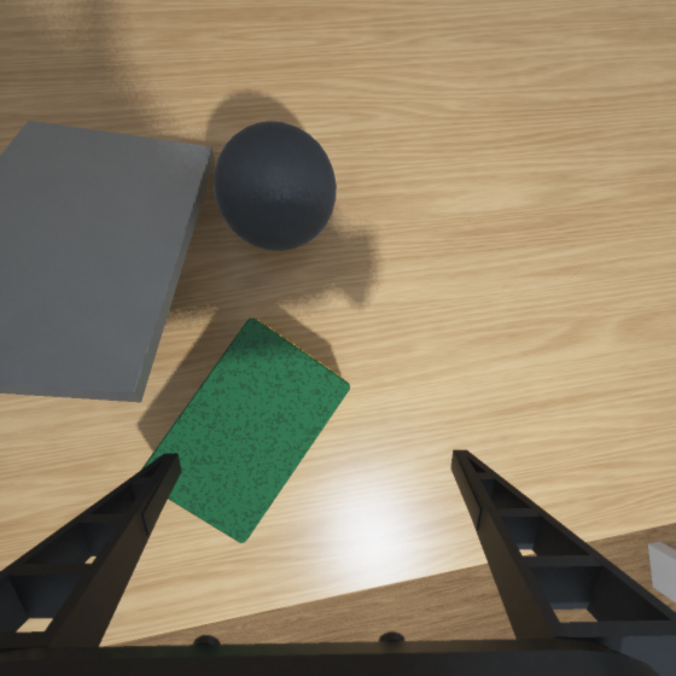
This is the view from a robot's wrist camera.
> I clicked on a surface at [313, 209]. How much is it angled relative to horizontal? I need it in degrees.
52
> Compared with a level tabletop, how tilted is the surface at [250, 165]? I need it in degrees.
21
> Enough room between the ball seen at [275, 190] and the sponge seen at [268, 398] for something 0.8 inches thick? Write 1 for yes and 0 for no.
1
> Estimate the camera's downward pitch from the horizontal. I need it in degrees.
83
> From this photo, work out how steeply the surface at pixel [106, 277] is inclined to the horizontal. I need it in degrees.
32
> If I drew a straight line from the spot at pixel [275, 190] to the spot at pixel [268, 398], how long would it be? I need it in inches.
4.0
